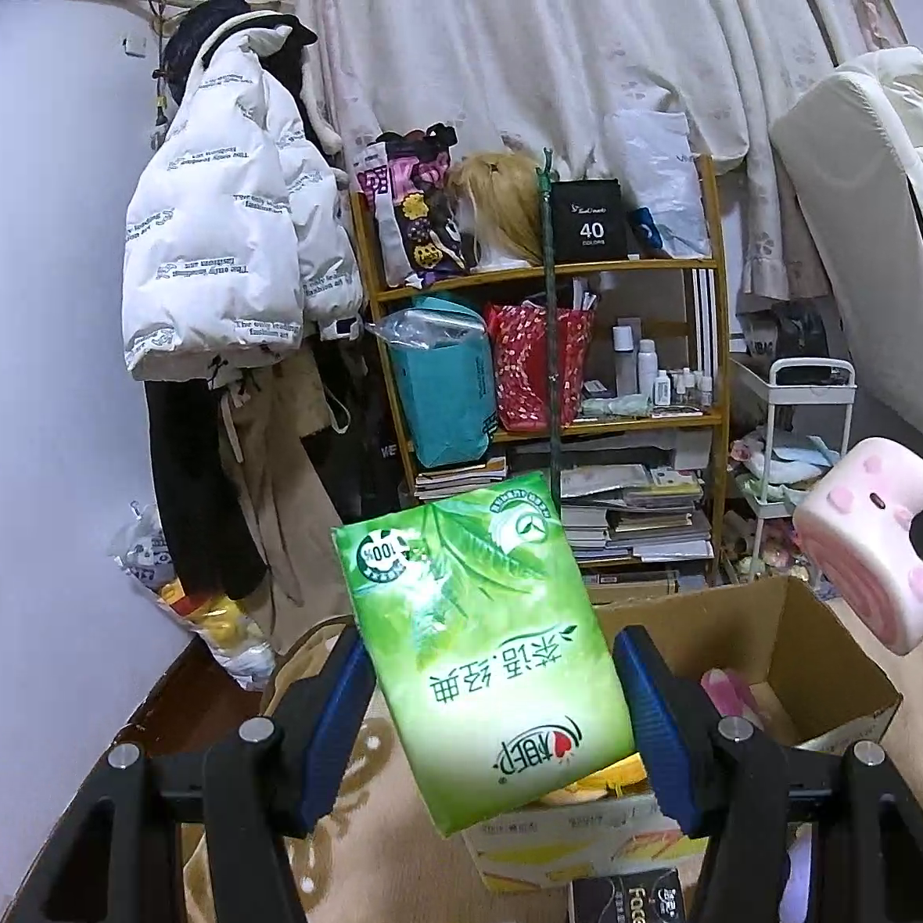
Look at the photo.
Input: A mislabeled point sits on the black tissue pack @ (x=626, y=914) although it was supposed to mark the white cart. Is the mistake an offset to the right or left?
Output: left
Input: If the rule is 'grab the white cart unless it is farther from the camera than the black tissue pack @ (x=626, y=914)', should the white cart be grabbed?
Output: no
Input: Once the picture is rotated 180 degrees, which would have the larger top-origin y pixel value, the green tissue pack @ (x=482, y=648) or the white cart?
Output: the white cart
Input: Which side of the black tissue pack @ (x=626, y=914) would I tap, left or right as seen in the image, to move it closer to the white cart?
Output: left
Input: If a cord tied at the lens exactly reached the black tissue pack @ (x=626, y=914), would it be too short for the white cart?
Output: yes
